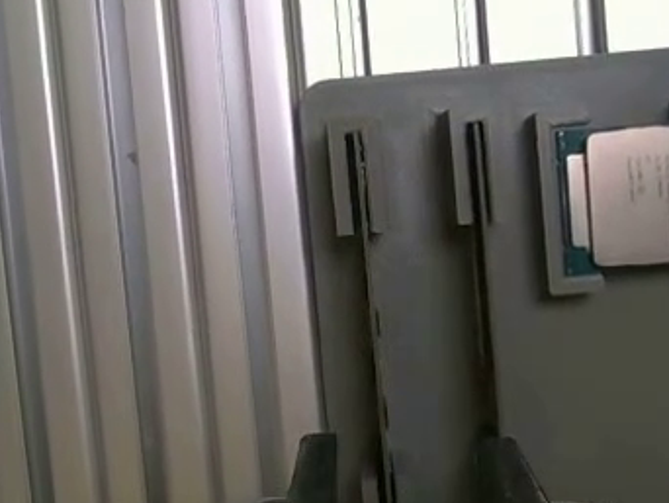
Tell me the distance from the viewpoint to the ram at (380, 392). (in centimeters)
25.1 centimeters
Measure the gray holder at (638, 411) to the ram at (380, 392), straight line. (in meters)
0.087 meters
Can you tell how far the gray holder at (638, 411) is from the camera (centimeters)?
25.5 centimeters
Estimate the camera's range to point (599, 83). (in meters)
0.249 meters
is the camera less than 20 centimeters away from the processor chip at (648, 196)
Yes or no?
no
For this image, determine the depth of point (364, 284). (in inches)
10.2 inches
